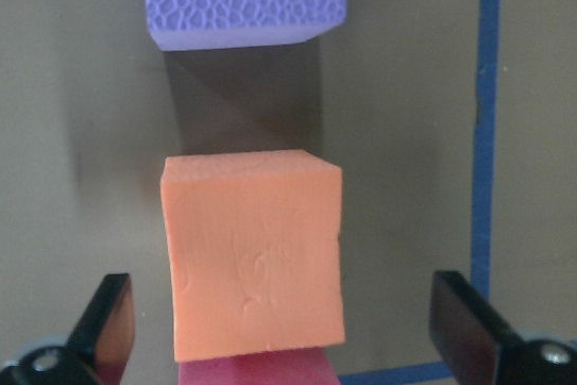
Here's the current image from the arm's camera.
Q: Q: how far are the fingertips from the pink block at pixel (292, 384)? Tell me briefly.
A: The distance from the fingertips to the pink block at pixel (292, 384) is 5.0 cm.
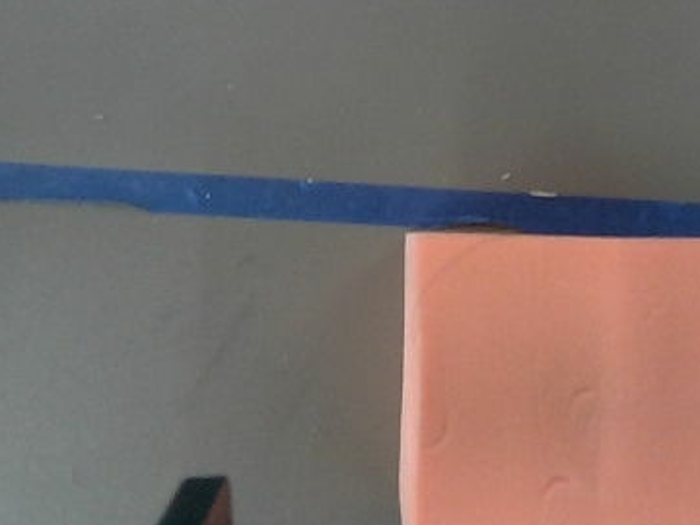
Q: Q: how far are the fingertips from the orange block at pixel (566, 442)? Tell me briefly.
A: The distance from the fingertips to the orange block at pixel (566, 442) is 1.5 cm.
